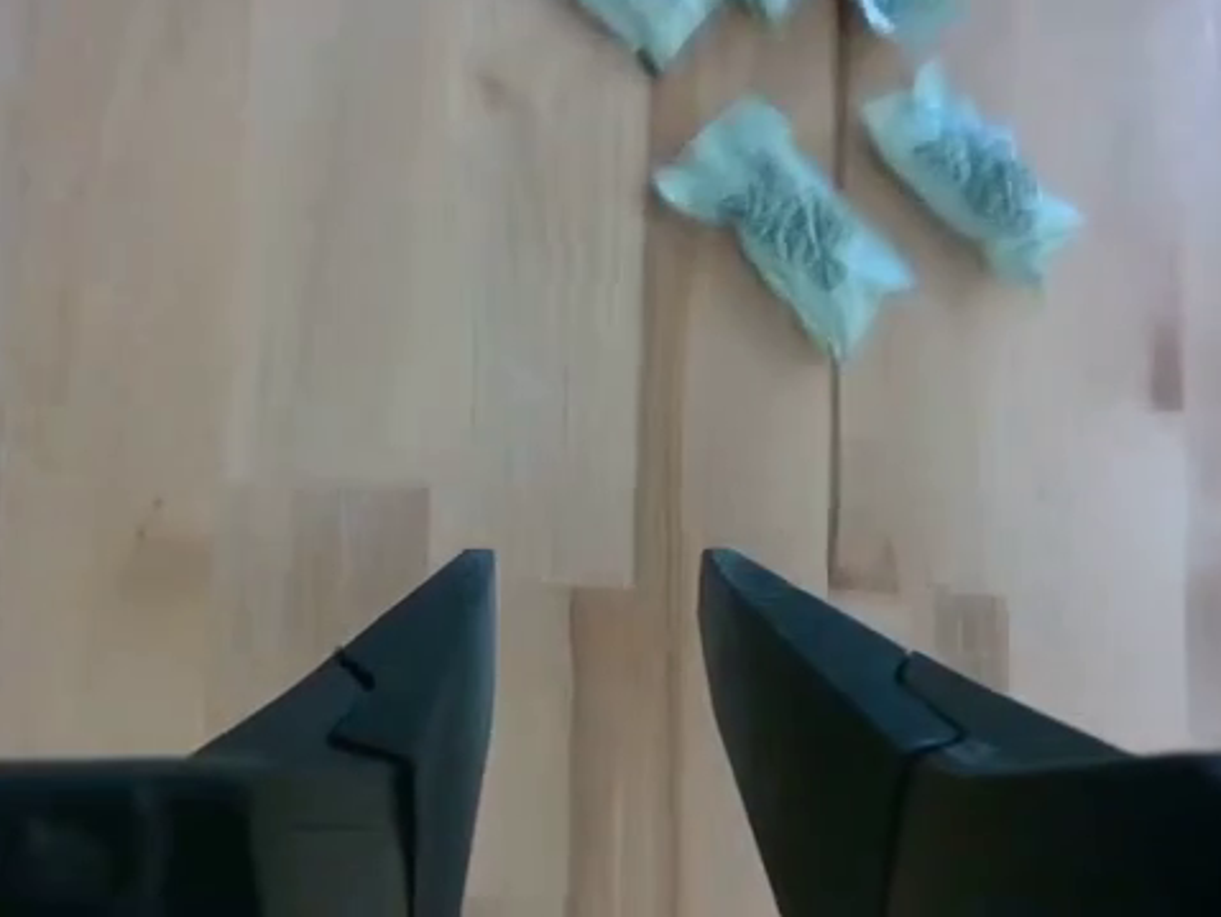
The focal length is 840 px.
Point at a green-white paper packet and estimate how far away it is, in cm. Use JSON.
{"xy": [742, 180], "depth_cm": 18.2}
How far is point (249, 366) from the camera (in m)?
0.173
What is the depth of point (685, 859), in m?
0.174
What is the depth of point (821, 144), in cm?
18.8
